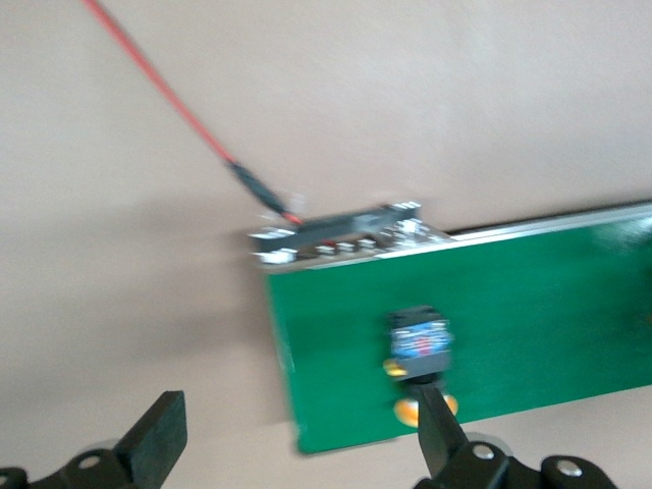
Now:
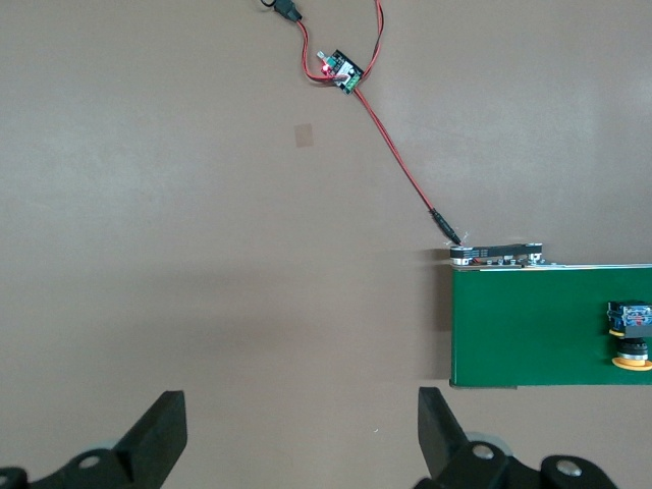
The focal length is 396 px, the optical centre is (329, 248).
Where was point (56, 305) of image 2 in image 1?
out of view
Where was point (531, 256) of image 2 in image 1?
[399, 225]
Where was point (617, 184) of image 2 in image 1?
[530, 89]
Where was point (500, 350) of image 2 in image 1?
[362, 391]
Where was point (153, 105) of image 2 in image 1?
out of view
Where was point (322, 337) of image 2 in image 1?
[94, 393]
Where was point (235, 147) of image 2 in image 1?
out of view
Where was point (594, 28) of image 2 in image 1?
out of view
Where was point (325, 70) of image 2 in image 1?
out of view
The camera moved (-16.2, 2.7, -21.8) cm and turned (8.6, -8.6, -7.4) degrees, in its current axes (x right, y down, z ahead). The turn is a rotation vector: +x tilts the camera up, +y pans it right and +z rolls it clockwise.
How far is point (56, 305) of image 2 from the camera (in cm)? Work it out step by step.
Match in image 1: out of view, so can't triangulate
Estimated depth ≈ 58.3 cm
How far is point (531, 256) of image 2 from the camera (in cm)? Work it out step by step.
Match in image 1: (399, 225)
Lens distortion: small
Without the rotation = (399, 225) rotated by (-8.6, 8.6, 7.4) degrees = (461, 298)
Shift in x = 461 - 531 = -70 px
Pixels from centre = 461 - 329 = 132 px
Depth = (focal length · move right - pixels from centre · move ahead) / shift = (396 · (-16.2) - 132 · (-21.8)) / (-70) = (-6415.2 - (-2877.6)) / (-70) = -3537.6 / (-70) = 50.5 cm
